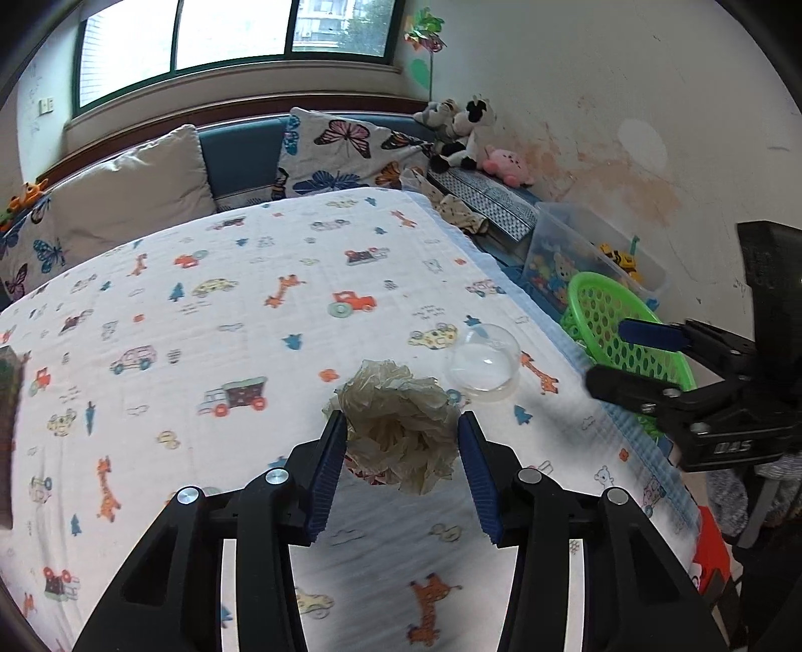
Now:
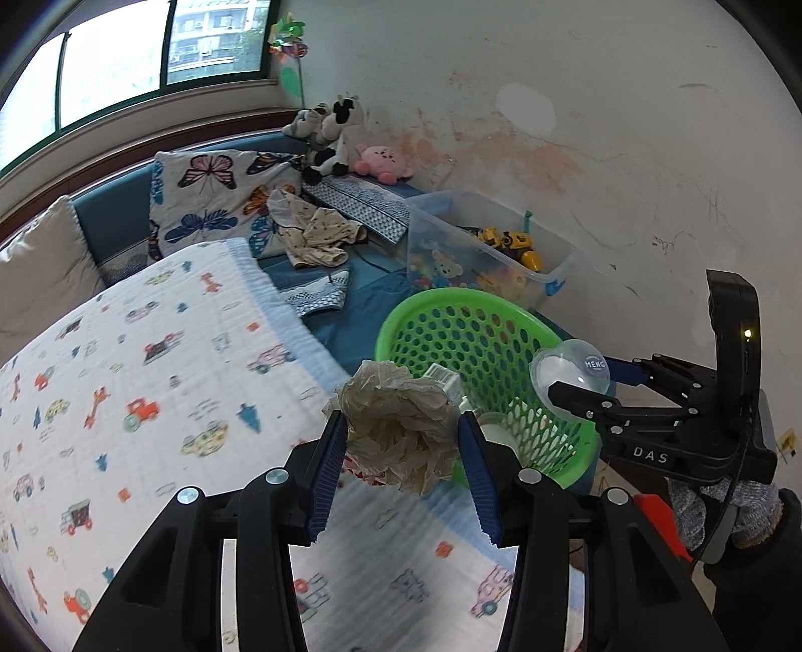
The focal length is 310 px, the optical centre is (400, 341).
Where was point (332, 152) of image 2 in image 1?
[462, 146]
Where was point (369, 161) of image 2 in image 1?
[497, 162]
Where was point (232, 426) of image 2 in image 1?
[462, 329]
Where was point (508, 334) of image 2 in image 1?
hidden
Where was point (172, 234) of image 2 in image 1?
[301, 186]
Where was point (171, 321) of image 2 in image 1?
[372, 238]
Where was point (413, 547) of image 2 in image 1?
[606, 448]
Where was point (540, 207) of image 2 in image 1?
[645, 235]
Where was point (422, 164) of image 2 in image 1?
[544, 175]
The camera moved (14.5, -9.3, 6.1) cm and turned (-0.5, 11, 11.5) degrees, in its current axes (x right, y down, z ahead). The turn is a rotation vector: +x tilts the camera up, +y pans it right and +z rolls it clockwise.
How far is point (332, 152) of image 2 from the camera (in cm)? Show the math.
Same point in image 1: (462, 146)
Lens distortion: too large to triangulate
Depth by eye ≈ 103.0 cm
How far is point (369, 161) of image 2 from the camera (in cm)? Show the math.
Same point in image 1: (497, 162)
Lens distortion: too large to triangulate
Depth by eye ≈ 99.1 cm
